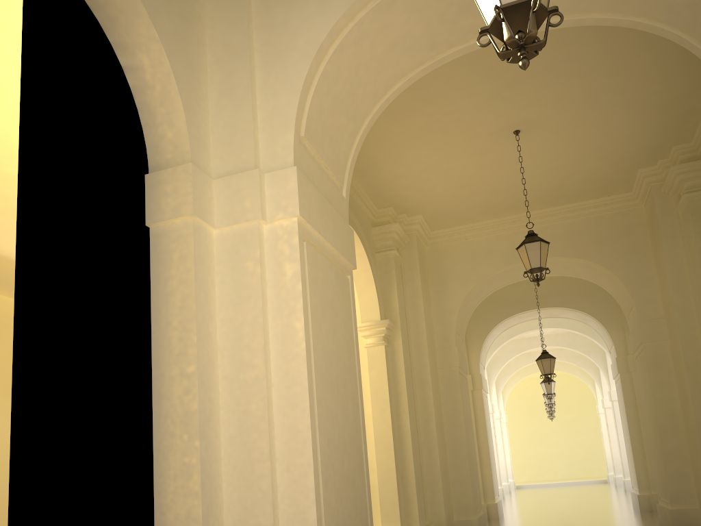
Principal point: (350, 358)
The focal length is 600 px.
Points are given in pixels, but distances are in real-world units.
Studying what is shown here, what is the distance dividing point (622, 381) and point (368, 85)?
12.6 m

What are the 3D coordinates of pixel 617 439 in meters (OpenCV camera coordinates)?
(10.65, 3.21, 23.89)

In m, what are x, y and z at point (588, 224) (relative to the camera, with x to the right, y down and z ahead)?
(4.89, -2.76, 12.33)

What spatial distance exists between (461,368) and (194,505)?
31.3ft

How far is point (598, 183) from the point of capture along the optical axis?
451 inches

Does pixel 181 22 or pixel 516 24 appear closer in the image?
pixel 516 24

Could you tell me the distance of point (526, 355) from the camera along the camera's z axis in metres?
29.2

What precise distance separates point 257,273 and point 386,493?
6.85 metres

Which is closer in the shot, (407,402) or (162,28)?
(162,28)

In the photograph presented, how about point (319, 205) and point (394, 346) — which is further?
point (394, 346)

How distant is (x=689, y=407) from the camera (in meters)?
10.6

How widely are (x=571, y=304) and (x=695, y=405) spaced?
21.7ft

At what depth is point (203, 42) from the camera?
518 centimetres

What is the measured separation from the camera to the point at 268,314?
187 inches

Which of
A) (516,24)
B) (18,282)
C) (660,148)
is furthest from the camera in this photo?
(660,148)

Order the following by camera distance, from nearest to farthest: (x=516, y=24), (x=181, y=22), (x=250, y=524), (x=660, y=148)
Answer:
(x=516, y=24) → (x=250, y=524) → (x=181, y=22) → (x=660, y=148)

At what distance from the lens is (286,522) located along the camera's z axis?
4423 mm

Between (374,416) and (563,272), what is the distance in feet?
19.1

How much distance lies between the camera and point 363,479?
5.54 metres

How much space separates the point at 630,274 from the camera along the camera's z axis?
39.1ft

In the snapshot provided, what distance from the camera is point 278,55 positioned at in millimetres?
5090

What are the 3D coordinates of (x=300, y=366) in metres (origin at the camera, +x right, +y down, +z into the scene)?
(-0.38, 0.06, 4.58)

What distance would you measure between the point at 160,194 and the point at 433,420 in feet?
26.5
